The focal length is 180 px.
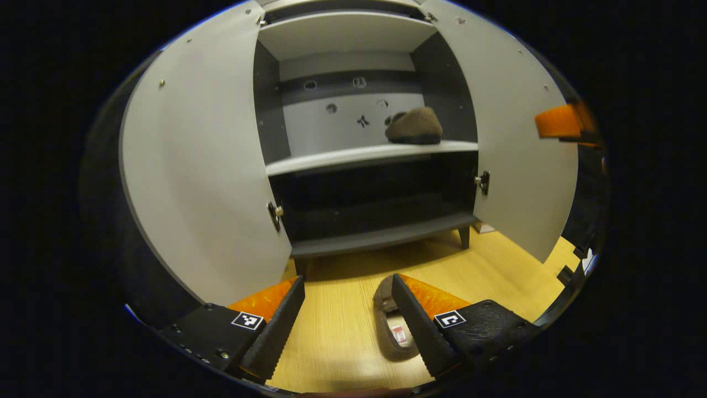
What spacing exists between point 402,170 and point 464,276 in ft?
1.362

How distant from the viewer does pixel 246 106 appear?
0.229 meters

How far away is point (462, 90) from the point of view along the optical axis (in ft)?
0.992

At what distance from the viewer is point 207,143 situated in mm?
146

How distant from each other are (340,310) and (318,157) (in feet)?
1.100

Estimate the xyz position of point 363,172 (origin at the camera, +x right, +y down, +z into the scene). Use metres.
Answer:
(0.036, -0.106, 0.563)

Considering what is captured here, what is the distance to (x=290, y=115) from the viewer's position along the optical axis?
0.466 m

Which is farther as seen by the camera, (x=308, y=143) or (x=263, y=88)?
(x=308, y=143)

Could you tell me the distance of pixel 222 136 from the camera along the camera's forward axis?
0.572ft

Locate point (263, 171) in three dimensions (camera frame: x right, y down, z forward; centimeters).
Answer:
(-17.3, -6.6, 30.8)

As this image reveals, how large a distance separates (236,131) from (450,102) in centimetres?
52.4

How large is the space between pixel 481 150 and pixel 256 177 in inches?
18.64

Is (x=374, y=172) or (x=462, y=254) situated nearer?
(x=462, y=254)

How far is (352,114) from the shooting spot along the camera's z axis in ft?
1.613

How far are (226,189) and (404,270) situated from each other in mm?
395

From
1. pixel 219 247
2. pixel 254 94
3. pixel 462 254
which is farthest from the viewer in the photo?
pixel 462 254

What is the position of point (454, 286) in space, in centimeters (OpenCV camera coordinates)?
(21.2, 20.0, 28.3)

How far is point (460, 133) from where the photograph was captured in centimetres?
37.3

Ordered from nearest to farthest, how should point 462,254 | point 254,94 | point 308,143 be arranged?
point 254,94
point 462,254
point 308,143

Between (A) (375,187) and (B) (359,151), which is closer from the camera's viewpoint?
(B) (359,151)

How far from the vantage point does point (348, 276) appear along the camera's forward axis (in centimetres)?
38.6

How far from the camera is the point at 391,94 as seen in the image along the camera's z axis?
472mm

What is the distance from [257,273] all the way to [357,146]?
1.585ft
